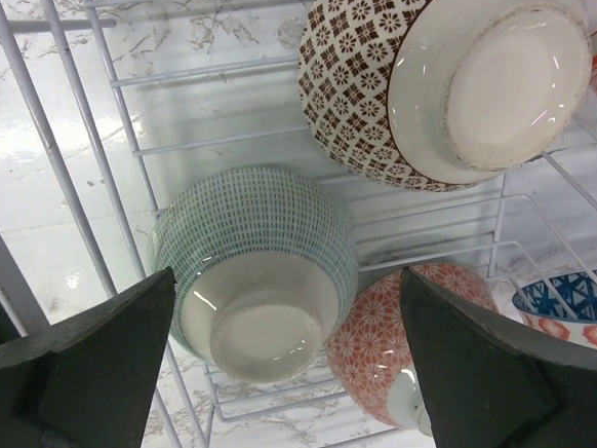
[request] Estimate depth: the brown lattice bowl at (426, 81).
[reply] 128 millimeters.
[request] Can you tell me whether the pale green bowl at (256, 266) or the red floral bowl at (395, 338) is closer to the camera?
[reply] The pale green bowl.
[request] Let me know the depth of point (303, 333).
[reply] 170 millimeters.
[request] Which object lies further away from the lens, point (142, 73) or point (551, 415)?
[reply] Point (142, 73).
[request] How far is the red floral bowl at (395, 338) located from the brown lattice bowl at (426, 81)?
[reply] 139 millimeters.
